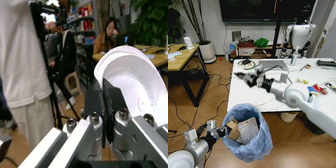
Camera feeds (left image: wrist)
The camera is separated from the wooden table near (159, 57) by 1253 mm.
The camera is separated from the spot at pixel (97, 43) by 2040 mm.
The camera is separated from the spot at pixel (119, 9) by 3132 mm.
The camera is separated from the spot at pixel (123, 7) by 3209 mm.
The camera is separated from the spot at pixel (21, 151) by 1703 mm.
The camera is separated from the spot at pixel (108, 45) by 2003 mm.
